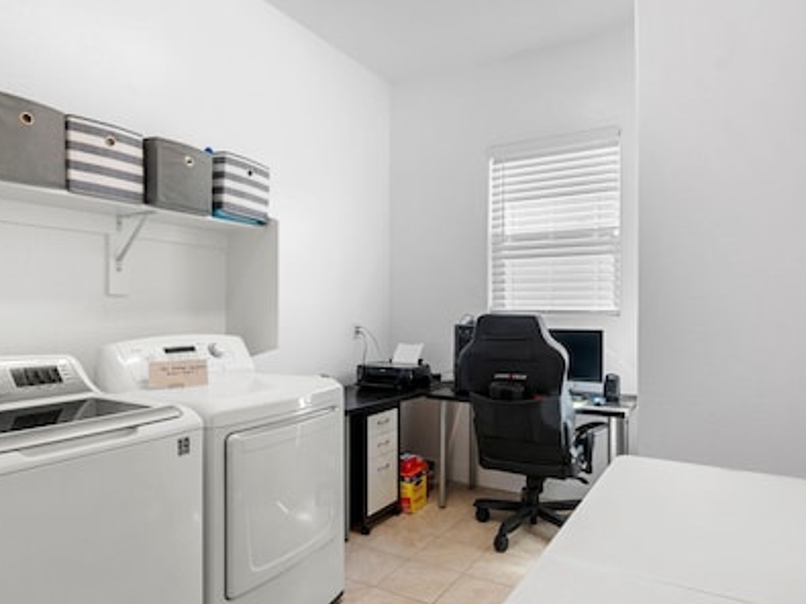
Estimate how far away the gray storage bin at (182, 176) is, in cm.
200.3
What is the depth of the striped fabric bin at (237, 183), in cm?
228.3
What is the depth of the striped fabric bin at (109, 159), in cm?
178.0
